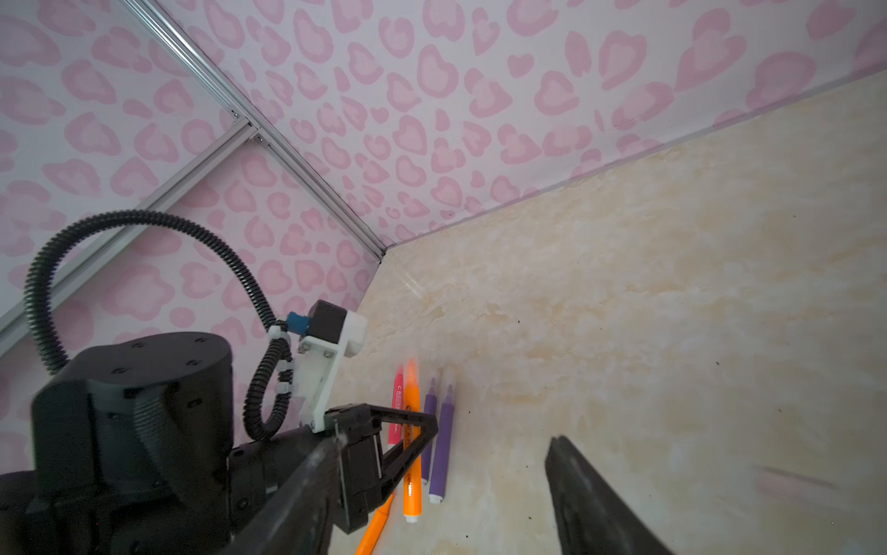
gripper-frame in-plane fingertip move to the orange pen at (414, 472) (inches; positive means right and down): [-0.8, 6.6]
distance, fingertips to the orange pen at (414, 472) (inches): 7.8
